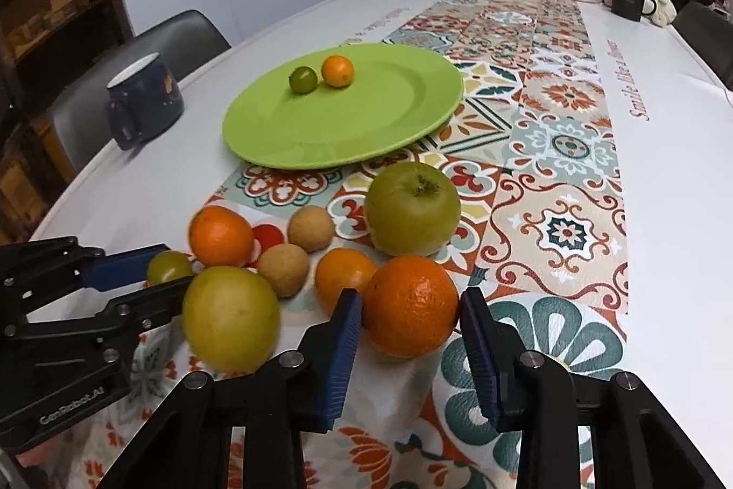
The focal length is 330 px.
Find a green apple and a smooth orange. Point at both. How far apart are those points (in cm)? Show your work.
Green apple: at (413, 209), depth ≈ 15.0 cm
Smooth orange: at (344, 267), depth ≈ 14.7 cm
Offset in the image plane ≈ 4.1 cm
Depth offset = 15.0 − 14.7 = 0.3 cm
Distance = √(offset in the image plane² + depth offset²) = √(4.1² + 0.3²) = 4.1 cm
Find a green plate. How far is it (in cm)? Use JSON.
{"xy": [404, 90], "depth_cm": 29.5}
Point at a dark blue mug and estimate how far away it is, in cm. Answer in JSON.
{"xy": [143, 104], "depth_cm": 26.7}
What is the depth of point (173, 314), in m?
0.123
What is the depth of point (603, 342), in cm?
13.7
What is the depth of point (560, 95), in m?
0.294
